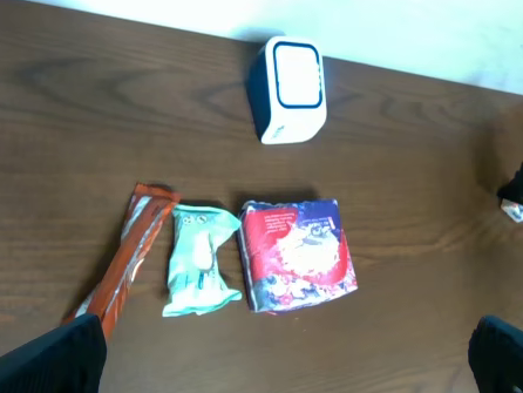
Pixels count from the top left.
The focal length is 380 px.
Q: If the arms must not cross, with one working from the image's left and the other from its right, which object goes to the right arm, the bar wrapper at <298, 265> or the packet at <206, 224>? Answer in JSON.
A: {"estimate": "the bar wrapper"}
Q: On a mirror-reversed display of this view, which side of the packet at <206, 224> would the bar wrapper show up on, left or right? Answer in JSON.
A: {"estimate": "left"}
